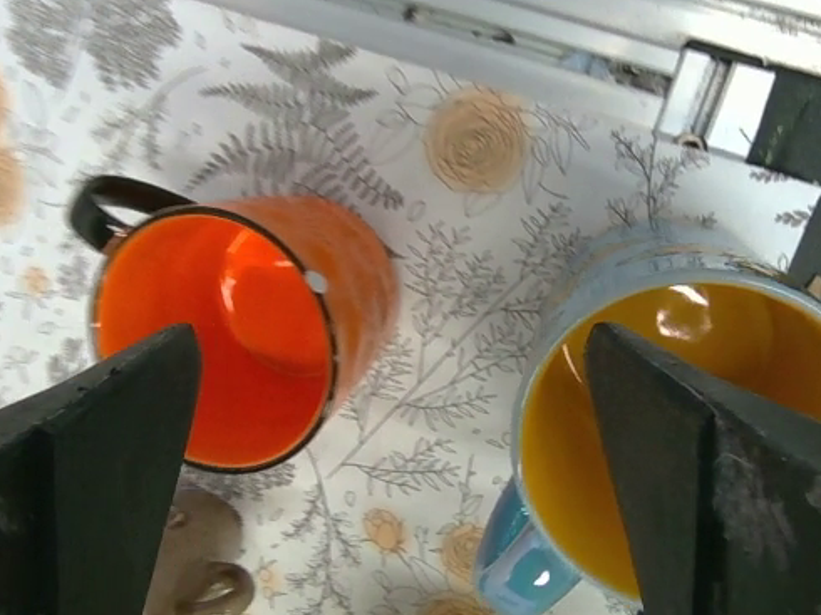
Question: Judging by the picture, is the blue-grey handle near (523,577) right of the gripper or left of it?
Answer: right

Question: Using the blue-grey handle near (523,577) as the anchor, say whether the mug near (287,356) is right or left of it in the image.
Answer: left

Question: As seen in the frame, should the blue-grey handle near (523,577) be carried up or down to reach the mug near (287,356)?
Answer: up

